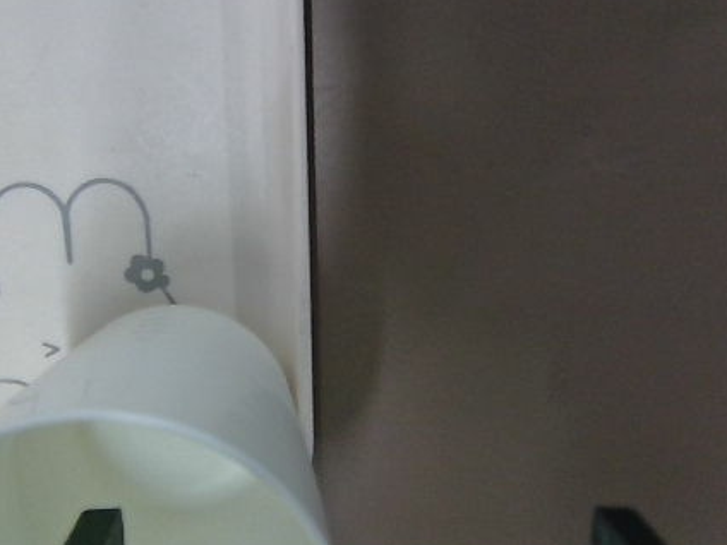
| farther from lens, the spot at pixel (x=235, y=384) or the spot at pixel (x=246, y=33) | the spot at pixel (x=246, y=33) |
| the spot at pixel (x=246, y=139) depth estimate | 18.8cm |
| the spot at pixel (x=588, y=4) depth | 18.7cm |
| the spot at pixel (x=441, y=472) camera range | 21.8cm |
| estimated 3D distance, the spot at pixel (x=258, y=383) to the spot at pixel (x=588, y=4) | 11.6cm |
| the spot at pixel (x=258, y=383) camera range | 16.3cm |
| lens-to-spot at pixel (x=36, y=492) distance | 17.9cm |
